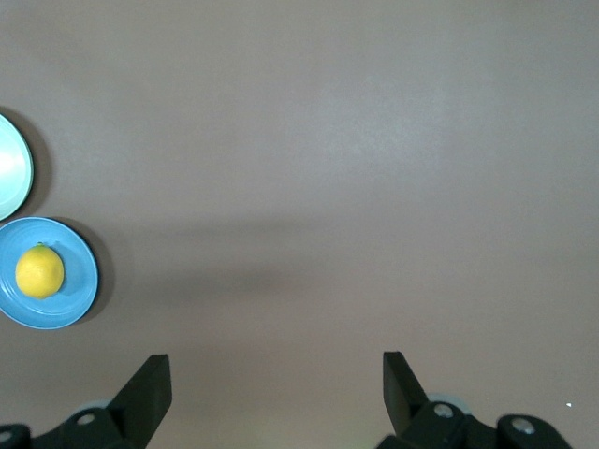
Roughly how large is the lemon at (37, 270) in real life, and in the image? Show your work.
Physical span ≈ 7.6 cm
Edge pixels: (22, 255), (57, 290)
Span in the image = √((57 − 22)² + (290 − 255)²) = 49 px
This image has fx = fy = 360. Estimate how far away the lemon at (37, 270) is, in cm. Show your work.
Depth = focal length × physical span / span in the image = 360 × 7.6 / 49 = 55.8 cm
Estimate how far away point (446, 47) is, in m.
0.559
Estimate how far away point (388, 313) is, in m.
0.623
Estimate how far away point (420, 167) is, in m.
0.587
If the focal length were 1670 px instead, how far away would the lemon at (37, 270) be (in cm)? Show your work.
Depth = focal length × physical span / span in the image = 1670 × 7.6 / 49 = 259.0 cm
